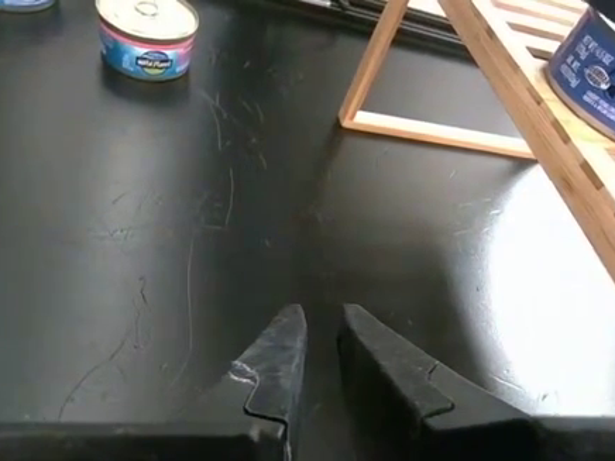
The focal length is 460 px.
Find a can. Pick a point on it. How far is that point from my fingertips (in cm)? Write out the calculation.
Where the fingertips would meet: at (331, 329), depth ≈ 10.9 cm
Can: at (150, 27), depth ≈ 38.0 cm
Forward = object depth − fingertip depth = 38.0 − 10.9 = 27.1 cm
Right of the fingertips ≈ -12.4 cm
Down from the fingertips ≈ -20.5 cm
Total distance = √(forward² + right² + down²) = √(27.1² + (-12.4)² + (-20.5)²) = 36.2 cm
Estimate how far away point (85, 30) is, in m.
0.428
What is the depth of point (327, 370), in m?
0.286
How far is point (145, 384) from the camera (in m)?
0.250
